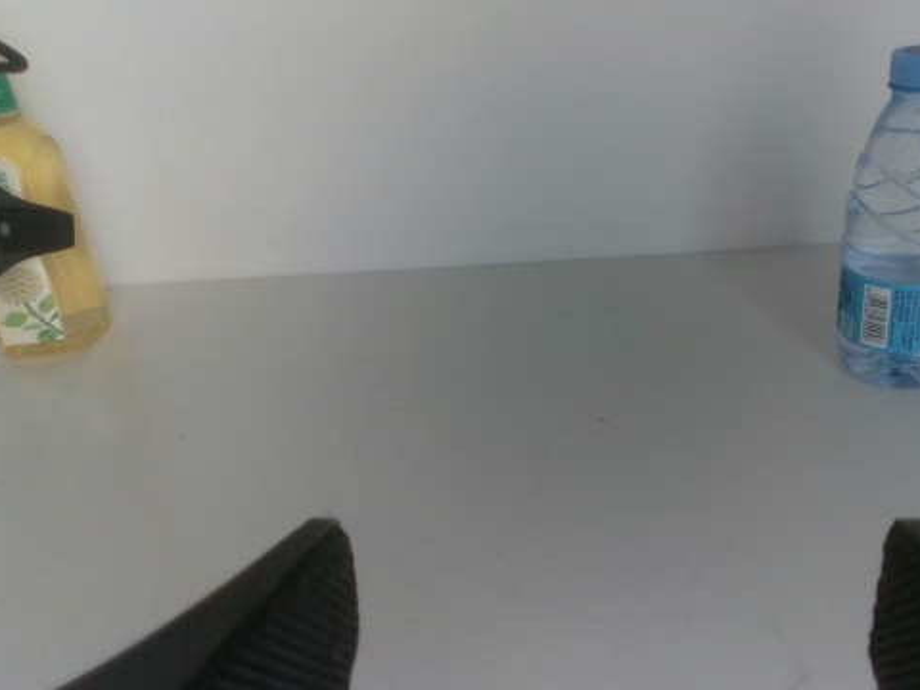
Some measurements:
Laying a cloth over one half of the frame, right or left, which half leaves the bottle @ (911,240) uncovered? left
Would the bottle @ (911,240) sit on the left once the photo is rotated through 180 degrees? yes
